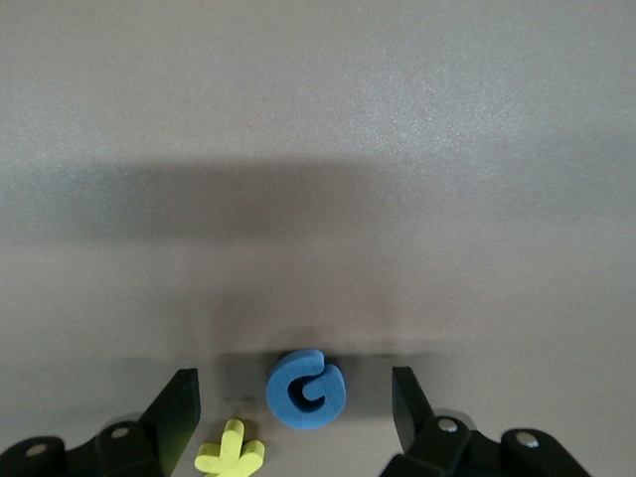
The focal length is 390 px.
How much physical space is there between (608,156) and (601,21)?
0.046 m

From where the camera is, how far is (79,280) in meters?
0.152

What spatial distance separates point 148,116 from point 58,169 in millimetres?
41

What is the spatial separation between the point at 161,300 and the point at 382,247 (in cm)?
9.0

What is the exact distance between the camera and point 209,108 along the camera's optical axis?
0.138 meters

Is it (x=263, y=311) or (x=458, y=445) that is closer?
(x=458, y=445)

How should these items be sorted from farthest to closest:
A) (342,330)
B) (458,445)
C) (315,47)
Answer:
(342,330) > (315,47) > (458,445)

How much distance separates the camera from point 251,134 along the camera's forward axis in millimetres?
140

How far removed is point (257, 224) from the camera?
14.6 centimetres

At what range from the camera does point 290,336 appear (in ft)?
0.509

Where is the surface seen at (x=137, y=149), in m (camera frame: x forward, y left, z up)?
(0.142, 0.068, 0.034)

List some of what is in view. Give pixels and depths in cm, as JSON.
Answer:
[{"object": "yellow letter", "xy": [231, 453], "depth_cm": 15.8}]

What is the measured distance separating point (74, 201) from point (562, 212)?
0.609ft

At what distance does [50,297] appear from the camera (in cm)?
15.3

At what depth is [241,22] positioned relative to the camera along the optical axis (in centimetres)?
13.3

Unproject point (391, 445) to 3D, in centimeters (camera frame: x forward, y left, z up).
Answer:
(16.4, -3.0, -8.8)

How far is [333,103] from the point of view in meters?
0.137
